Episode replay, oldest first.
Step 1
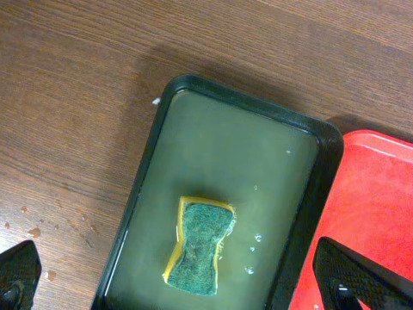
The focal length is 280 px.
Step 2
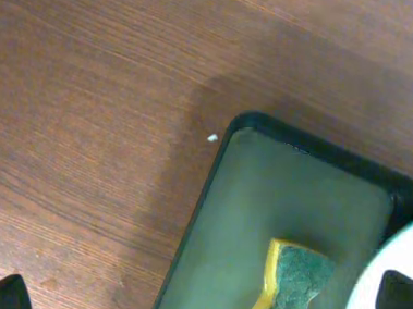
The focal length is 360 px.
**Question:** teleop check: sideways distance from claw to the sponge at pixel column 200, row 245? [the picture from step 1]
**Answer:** 0.5 inches to the right

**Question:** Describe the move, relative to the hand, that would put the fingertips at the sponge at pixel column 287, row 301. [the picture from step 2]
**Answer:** 1.6 inches to the right, 2.7 inches down, 2.4 inches forward

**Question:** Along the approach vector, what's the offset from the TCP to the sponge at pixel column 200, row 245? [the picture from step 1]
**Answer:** 2.0 inches

